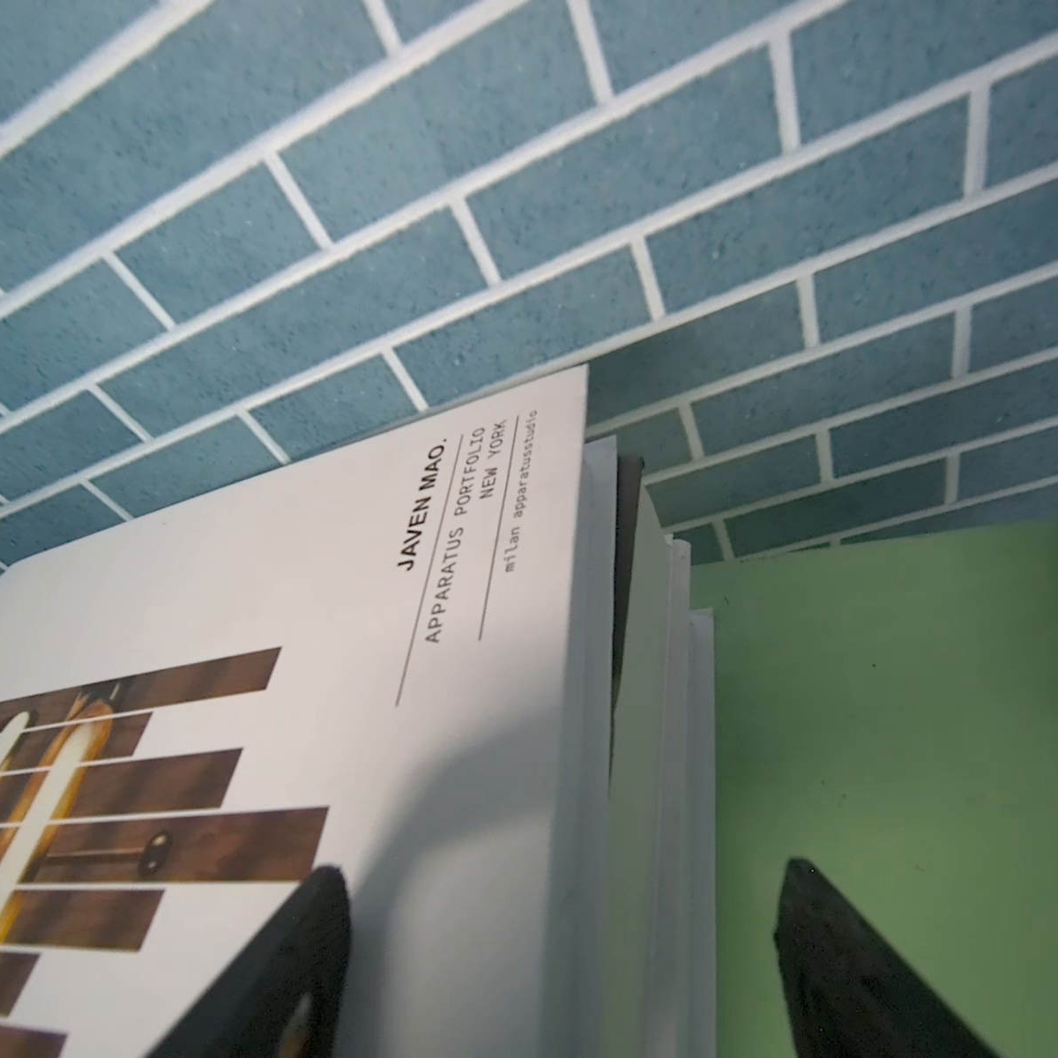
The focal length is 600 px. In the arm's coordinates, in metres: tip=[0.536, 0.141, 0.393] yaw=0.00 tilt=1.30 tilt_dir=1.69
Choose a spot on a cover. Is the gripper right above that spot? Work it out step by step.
Cover: pixel (253, 689)
Where the gripper would land: (546, 895)
Offset right in the image ≈ -0.076 m
Offset up in the image ≈ 0.053 m
Image right, in the arm's axes = (cos(yaw), sin(yaw)) = (cos(0.00), sin(0.00)) = (1.000, 0.000)
Image up, in the arm's axes = (-sin(yaw), cos(yaw)) = (0.000, 1.000)
Move = offset right × image right + offset up × image up = -0.076 × (1.000, 0.000) + 0.053 × (0.000, 1.000) = (-0.076, 0.053) m
Goal = tip + move = (0.536, 0.141) + (-0.076, 0.053) = (0.460, 0.194) m
Distance to move = √((-0.076)² + 0.053²) = 0.093 m
Lined up (within 0.02 m)? 0.093 ≥ 0.02, so no
